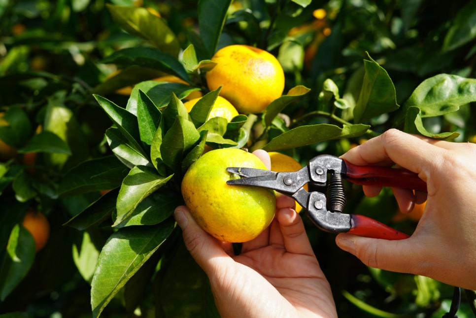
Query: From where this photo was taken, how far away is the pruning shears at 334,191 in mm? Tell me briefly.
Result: The distance from the camera to the pruning shears at 334,191 is 506 mm.
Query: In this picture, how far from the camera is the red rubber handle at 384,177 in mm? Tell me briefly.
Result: Measured from the camera, the red rubber handle at 384,177 is 514 mm away.
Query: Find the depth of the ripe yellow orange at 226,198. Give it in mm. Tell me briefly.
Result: Along the camera's viewing axis, the ripe yellow orange at 226,198 is 470 mm out.
